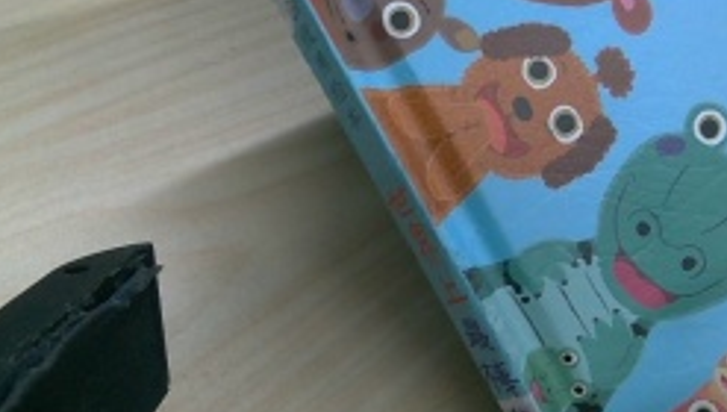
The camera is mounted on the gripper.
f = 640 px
**Tell me how far it is between the surface at (660, 25) and the surface at (245, 13).**
129 mm

**Is the surface at (245, 13) located more distant from the camera compared to the surface at (375, 386)? True or false?**
true

**Find the real distance, not the image one, between the surface at (375, 386) and the surface at (469, 101).**
72 mm

**Less than 50 mm between the lens and the surface at (660, 25)? True or false?**
false

**How far off is the surface at (710, 107) from the surface at (360, 192)?**
96 mm

**Please compare the surface at (710, 107) and the surface at (172, 110) and say which is nearer to the camera.**
the surface at (710, 107)

**Which object lies further away from the lens, the surface at (360, 192) or the surface at (469, 101)?**
the surface at (360, 192)

